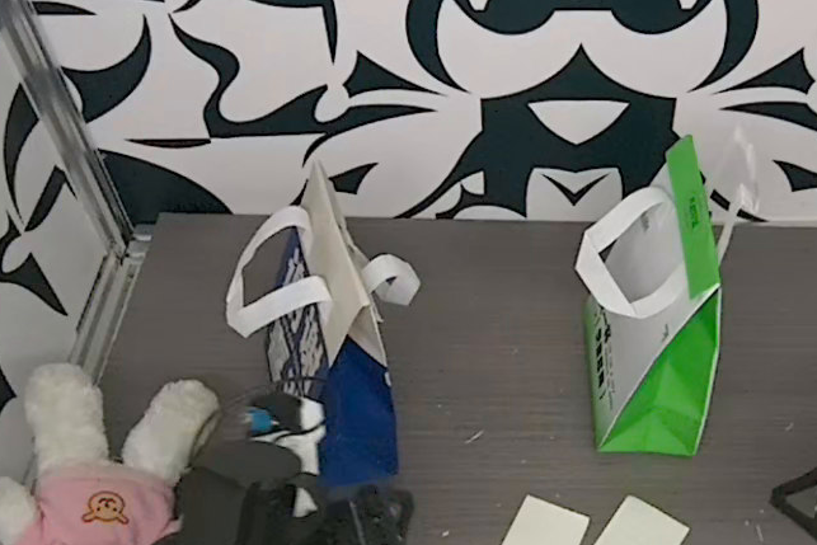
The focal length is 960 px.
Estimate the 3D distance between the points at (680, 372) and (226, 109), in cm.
61.5
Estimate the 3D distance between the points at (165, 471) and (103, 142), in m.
0.45
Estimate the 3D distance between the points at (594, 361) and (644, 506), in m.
0.17
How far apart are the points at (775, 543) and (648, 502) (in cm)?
13.1
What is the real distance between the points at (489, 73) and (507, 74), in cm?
2.0
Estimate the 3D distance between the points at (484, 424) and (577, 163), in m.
0.37
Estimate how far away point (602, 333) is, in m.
1.05
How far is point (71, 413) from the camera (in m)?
0.93
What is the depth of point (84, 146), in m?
1.15
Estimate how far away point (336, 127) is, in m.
1.16
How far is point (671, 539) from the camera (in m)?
0.96
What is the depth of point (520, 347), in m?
1.10
